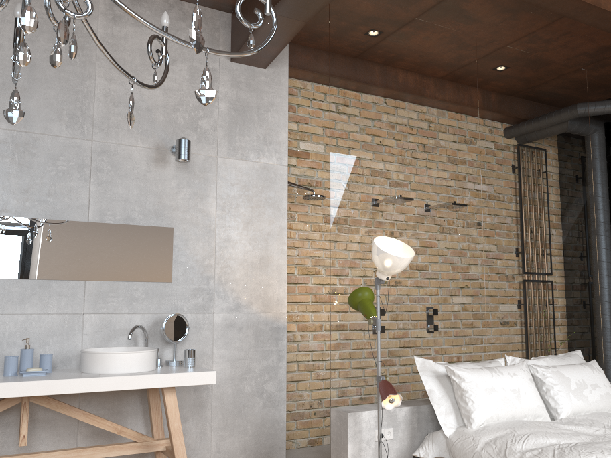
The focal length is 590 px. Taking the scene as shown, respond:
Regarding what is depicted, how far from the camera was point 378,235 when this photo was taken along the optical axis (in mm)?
4183

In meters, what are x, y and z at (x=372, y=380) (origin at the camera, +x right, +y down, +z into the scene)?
(0.46, 1.03, 4.03)

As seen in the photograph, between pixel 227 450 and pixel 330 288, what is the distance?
53.5 inches

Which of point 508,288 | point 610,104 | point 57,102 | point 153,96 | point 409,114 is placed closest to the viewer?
point 57,102

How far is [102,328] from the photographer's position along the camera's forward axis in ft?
12.6

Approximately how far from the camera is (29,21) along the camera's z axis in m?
1.52

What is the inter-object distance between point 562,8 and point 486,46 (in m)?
0.98

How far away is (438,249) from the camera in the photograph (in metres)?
4.43

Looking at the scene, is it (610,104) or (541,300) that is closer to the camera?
(541,300)

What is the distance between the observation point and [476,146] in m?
4.75

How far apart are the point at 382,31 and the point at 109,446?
3.37m

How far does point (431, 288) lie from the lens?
14.3ft

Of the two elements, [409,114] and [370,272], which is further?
[409,114]

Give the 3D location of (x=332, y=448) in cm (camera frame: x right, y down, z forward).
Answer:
(17, 141, 379)

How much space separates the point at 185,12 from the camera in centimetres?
435

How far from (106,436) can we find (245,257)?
150 cm

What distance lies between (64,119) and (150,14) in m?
1.00

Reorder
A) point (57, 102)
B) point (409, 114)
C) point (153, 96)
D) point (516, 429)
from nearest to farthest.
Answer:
1. point (516, 429)
2. point (57, 102)
3. point (153, 96)
4. point (409, 114)

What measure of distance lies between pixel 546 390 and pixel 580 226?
181 centimetres

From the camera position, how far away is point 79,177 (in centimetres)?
387

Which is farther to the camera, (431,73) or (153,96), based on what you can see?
(431,73)

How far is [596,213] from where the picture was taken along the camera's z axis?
19.9ft

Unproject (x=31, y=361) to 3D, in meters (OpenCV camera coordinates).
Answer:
(-1.58, 0.76, 3.45)
